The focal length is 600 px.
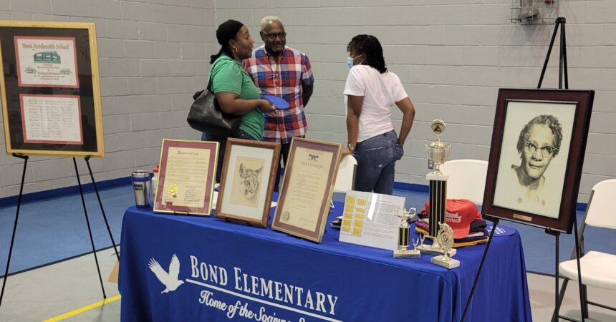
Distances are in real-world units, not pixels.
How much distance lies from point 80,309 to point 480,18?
3.86 metres

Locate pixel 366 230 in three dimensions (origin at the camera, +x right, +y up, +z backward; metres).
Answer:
(0.19, -0.23, -1.96)

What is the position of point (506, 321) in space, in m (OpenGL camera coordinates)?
(0.70, -0.57, -2.10)

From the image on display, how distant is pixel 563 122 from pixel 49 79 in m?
2.40

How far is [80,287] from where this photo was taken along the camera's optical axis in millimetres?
3266

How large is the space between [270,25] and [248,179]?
5.17 feet

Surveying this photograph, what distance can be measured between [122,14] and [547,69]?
397 cm

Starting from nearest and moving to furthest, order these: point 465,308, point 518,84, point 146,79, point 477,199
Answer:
point 465,308 → point 477,199 → point 518,84 → point 146,79

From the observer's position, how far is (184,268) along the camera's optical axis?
7.59ft

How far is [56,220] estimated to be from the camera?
474cm

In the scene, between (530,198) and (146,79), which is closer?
(530,198)

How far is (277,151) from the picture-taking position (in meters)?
2.18

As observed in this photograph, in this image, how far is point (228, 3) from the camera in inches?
259

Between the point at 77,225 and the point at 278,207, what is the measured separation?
9.78 feet

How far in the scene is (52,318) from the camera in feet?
9.41

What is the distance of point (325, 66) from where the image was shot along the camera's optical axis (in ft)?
19.6

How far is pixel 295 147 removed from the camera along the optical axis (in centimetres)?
211

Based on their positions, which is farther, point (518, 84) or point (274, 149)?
point (518, 84)

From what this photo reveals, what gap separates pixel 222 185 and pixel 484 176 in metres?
1.25

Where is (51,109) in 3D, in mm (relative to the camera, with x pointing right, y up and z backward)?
(-1286, 256, -2982)

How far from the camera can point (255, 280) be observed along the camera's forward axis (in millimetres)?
2119

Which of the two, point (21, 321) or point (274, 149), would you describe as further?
point (21, 321)

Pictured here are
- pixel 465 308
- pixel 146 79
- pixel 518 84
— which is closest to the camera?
pixel 465 308
